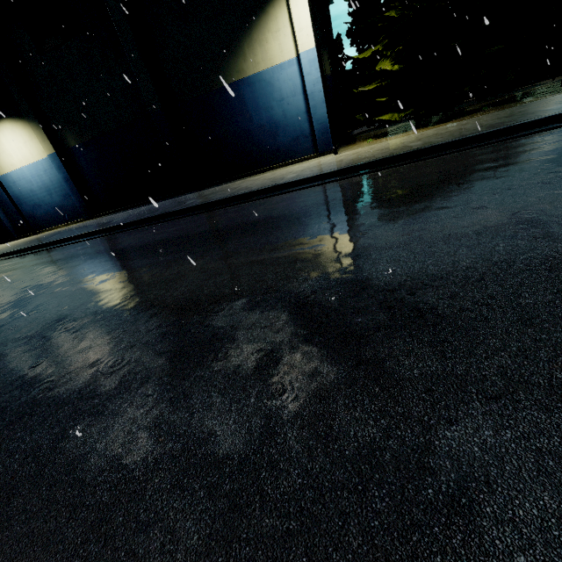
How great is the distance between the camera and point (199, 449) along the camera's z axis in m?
1.76

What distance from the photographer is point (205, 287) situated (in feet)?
13.3

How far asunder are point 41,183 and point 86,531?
30399 millimetres

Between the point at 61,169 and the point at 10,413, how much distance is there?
25.8 meters

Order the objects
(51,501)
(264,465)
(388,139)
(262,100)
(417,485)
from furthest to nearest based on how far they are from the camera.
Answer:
(262,100) > (388,139) > (51,501) > (264,465) > (417,485)

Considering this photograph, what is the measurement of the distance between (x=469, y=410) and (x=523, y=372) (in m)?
0.44

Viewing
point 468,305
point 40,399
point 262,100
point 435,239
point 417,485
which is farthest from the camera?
point 262,100

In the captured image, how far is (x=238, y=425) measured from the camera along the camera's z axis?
1.84 metres

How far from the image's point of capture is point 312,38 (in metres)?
14.5

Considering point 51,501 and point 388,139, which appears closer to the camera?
point 51,501

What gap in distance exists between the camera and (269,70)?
1602 cm

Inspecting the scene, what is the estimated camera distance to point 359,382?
74.0 inches

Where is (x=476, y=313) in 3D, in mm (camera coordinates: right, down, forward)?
(1491, 251, 2145)

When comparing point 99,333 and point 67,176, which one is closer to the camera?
point 99,333

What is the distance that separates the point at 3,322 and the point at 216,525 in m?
6.08

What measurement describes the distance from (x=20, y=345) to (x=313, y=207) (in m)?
5.76

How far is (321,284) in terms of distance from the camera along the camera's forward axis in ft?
10.5

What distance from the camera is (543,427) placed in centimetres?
136

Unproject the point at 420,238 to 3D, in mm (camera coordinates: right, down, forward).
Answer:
(1769, -541, 3572)

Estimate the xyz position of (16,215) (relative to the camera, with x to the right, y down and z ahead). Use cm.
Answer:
(-2425, -599, 2573)

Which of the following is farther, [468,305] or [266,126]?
[266,126]

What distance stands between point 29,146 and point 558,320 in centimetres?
3128

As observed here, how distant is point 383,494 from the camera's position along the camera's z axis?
1294mm
